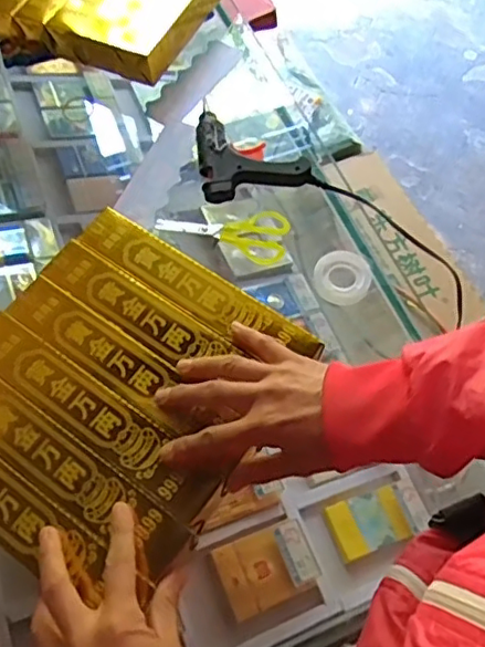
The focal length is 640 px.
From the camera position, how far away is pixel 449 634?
267 mm

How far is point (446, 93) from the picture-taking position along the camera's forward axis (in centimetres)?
170.9

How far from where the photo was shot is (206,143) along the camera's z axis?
626 millimetres

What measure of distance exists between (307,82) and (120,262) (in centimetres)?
57.1

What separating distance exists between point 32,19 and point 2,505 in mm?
508

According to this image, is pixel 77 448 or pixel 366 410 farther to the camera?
pixel 77 448

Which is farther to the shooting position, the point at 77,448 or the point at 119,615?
the point at 77,448

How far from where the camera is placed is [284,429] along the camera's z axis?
0.435 meters

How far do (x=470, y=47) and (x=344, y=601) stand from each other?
164.5 centimetres

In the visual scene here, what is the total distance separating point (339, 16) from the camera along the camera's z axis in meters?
2.084

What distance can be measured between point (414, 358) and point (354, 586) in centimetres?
31.5

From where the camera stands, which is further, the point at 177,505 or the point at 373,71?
the point at 373,71

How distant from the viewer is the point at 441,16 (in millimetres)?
1784

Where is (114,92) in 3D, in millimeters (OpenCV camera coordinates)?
(-179, -323, 886)

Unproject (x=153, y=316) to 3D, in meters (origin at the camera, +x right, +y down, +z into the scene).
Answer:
(-0.073, -0.006, 0.528)

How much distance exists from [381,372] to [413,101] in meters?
1.460

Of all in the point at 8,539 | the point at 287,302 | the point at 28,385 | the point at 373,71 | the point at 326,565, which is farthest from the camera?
the point at 373,71

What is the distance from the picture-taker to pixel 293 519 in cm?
64.5

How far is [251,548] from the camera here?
0.623 meters

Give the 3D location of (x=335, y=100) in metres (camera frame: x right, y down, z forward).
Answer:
(0.251, -0.603, 1.699)

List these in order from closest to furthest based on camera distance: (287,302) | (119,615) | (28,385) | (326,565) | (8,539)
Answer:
(119,615) < (8,539) < (28,385) < (326,565) < (287,302)

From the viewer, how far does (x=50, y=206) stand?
75.7cm

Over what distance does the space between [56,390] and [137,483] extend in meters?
0.098
